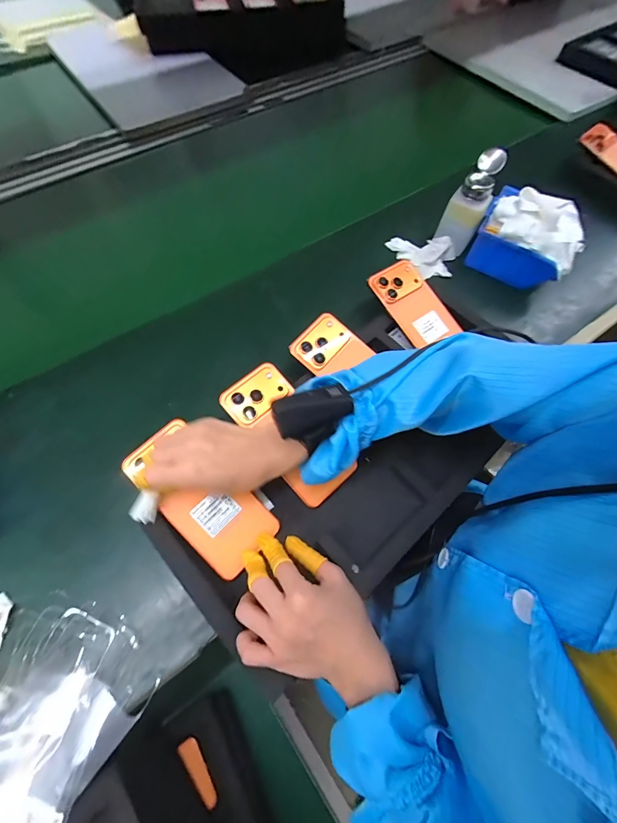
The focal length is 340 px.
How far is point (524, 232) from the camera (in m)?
0.469
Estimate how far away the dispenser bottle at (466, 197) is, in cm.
51.5
